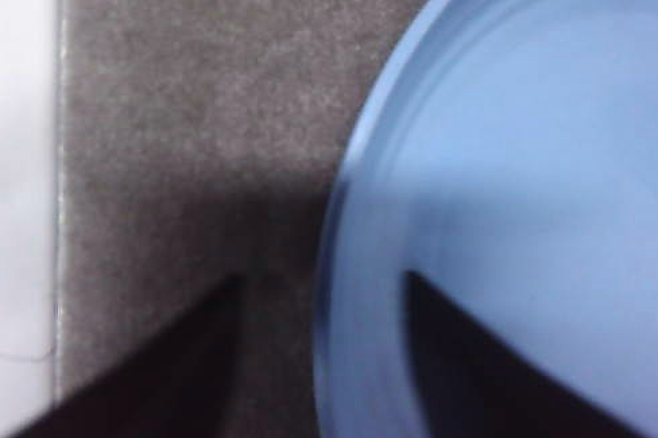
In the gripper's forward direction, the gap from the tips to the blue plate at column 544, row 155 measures 3 cm.
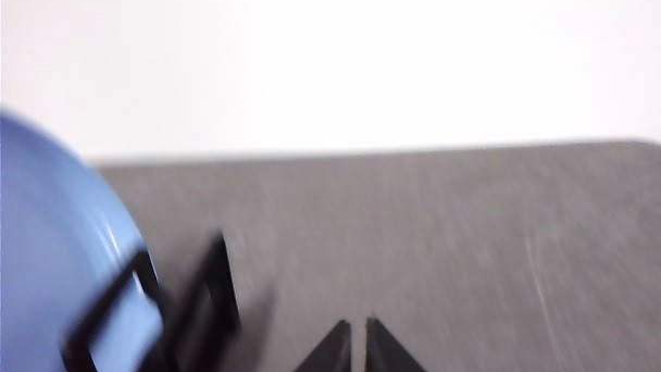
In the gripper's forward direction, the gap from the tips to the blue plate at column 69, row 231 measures 22 cm.
